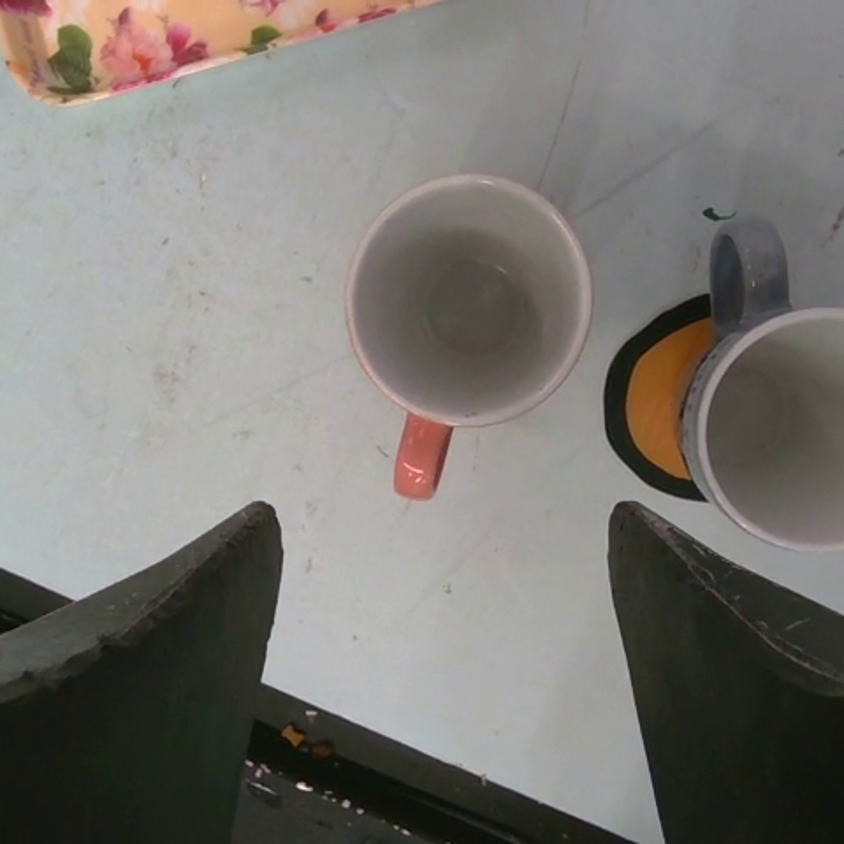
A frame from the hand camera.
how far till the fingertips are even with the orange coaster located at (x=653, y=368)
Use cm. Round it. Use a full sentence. The along-axis distance from the fingertips to the orange coaster located at (x=653, y=368) works out to 13 cm.
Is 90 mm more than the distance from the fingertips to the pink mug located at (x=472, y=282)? no
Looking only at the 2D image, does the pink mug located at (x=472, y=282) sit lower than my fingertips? No.
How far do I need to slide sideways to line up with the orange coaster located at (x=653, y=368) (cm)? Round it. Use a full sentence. To line the gripper up with the orange coaster located at (x=653, y=368), it needs to move 8 cm right.
